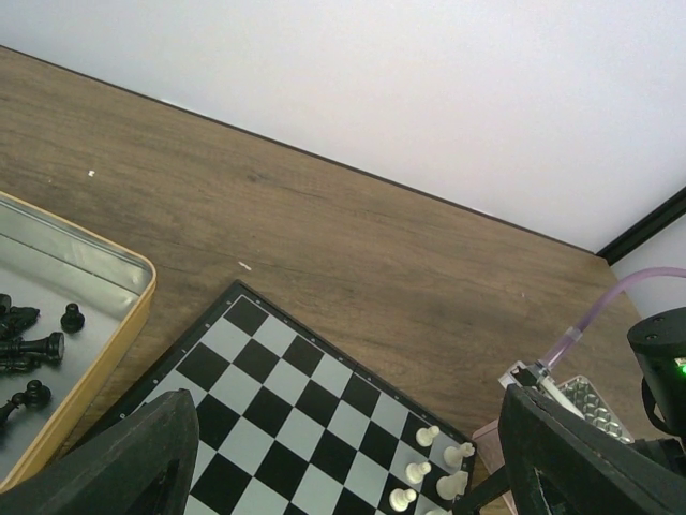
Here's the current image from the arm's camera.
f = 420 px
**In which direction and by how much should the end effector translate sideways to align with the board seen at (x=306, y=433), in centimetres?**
left 3.4 centimetres

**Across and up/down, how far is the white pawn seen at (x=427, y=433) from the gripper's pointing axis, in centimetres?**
right 7.1 centimetres, down 22.7 centimetres

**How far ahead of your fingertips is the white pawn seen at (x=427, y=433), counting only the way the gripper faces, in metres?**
0.204 metres

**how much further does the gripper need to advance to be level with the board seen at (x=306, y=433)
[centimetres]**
17.5 centimetres

